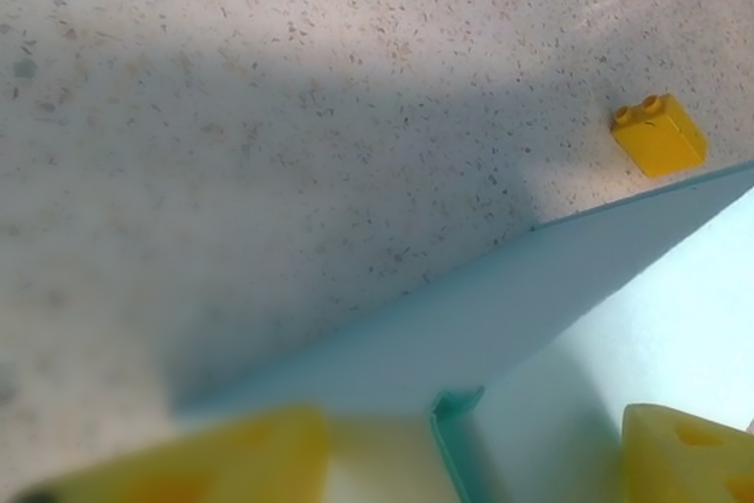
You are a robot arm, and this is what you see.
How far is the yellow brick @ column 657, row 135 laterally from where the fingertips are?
Right: 9.2 cm

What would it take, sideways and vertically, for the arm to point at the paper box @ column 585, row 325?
Right: 2.0 cm / up: 1.0 cm

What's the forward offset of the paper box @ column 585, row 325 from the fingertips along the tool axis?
About 1.6 cm

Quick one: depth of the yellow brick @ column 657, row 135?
About 29.9 cm

